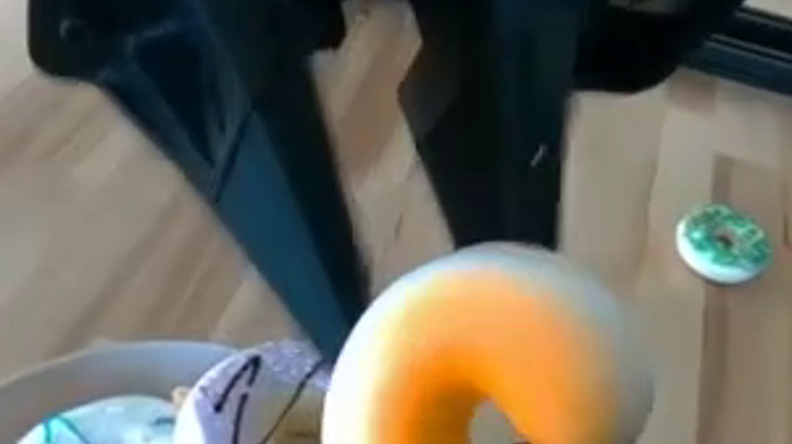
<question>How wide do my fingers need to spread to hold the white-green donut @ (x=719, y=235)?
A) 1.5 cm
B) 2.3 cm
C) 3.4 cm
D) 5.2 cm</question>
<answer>D</answer>
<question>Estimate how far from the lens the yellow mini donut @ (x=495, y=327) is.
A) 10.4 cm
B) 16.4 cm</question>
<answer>A</answer>
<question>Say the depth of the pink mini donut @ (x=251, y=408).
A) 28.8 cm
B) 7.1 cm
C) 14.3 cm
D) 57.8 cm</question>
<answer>A</answer>
